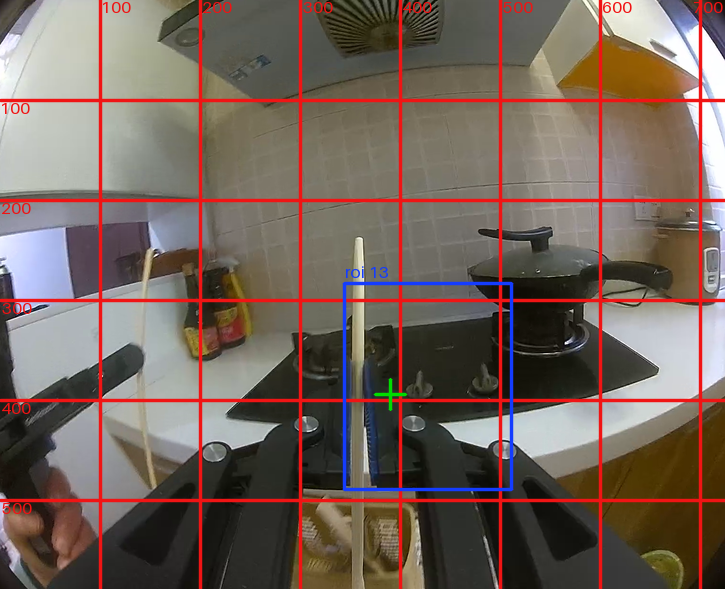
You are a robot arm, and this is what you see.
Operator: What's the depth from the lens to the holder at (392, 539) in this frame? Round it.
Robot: ~20 centimetres
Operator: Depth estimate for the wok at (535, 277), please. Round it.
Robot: ~41 centimetres
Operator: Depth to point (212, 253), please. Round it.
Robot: ~91 centimetres
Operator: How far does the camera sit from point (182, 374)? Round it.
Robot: ~64 centimetres
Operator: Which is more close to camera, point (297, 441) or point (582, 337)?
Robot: Point (297, 441)
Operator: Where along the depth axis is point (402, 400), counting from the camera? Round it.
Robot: ~9 centimetres
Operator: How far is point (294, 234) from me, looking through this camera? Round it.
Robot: ~88 centimetres
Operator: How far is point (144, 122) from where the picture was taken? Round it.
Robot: ~57 centimetres
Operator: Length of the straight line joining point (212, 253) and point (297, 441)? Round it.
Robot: ~100 centimetres
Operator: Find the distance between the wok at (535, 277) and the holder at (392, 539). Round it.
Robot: ~41 centimetres
